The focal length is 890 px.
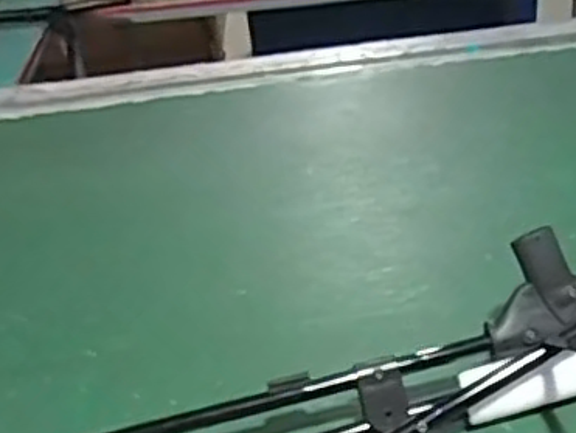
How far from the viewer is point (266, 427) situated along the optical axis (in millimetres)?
730

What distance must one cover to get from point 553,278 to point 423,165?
0.338 meters

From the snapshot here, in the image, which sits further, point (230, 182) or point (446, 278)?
point (230, 182)

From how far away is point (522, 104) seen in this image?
107.1cm

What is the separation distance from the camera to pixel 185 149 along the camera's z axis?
1.087 m

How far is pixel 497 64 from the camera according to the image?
3.930 ft

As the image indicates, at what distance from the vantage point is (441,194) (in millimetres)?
969

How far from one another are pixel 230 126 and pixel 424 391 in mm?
498

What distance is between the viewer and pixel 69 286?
0.926m

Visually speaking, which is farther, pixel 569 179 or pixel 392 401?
pixel 569 179

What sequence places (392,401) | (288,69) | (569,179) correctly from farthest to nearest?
1. (288,69)
2. (569,179)
3. (392,401)

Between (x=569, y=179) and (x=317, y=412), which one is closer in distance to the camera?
(x=317, y=412)

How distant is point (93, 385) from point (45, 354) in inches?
2.59

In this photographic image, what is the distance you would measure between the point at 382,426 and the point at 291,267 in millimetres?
253

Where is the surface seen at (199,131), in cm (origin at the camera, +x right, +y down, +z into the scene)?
(-10.8, -10.6, 111.1)

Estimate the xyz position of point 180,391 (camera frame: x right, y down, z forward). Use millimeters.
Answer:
(-93, 155, 797)

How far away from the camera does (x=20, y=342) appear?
861 millimetres

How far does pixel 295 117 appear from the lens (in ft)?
3.703

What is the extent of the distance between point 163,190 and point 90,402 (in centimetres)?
30.7

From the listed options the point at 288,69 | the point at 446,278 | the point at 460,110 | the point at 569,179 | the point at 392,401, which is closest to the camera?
the point at 392,401

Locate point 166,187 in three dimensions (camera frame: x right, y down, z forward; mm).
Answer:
(-138, -34, 1036)

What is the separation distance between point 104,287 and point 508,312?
1.390ft

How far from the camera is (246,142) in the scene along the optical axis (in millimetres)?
1080
